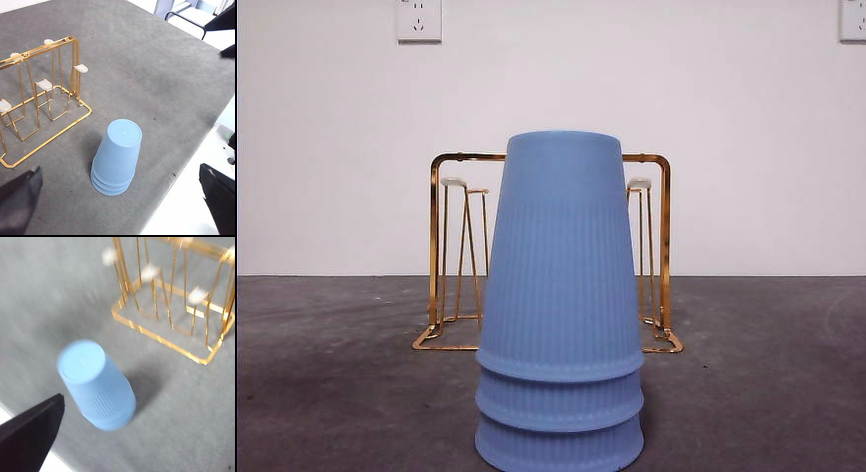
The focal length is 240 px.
What's the approach distance from the fingertips to the holder at (178,290)? Report lengths in mm. About 435 mm
What direction, left or right, puts the gripper in line with the holder at (178,290)? Right
